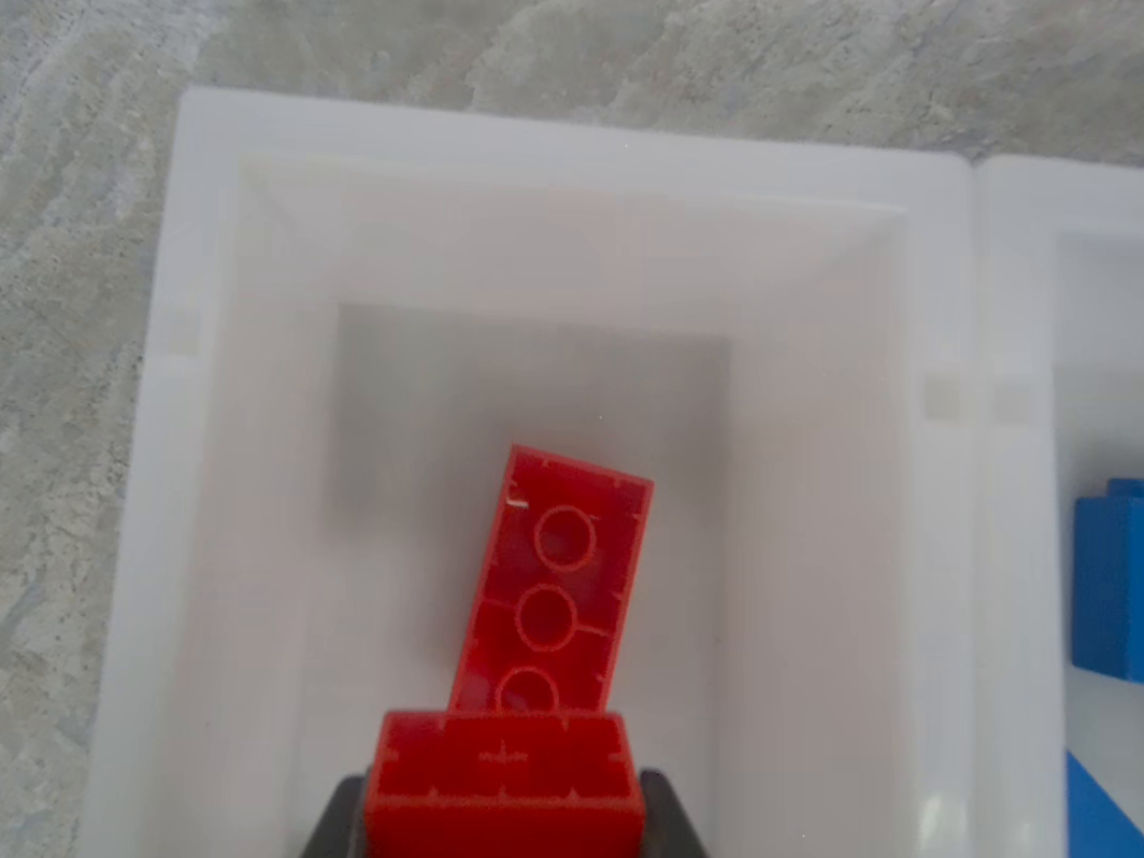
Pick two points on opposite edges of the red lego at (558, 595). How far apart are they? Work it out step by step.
Real span ≈ 3.1 cm
Edges: (480, 577), (624, 611)
Apparent span = √((624 − 480)² + (611 − 577)²) = 148 px
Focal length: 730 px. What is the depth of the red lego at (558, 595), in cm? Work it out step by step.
Depth = focal length × real span ÷ apparent span = 730 × 3.1 ÷ 148 = 15.3 cm
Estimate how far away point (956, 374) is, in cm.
10.5
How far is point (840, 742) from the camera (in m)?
0.115
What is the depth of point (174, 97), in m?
0.193
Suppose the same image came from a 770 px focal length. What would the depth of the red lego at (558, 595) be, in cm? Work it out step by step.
Depth = focal length × real span ÷ apparent span = 770 × 3.1 ÷ 148 = 16.1 cm
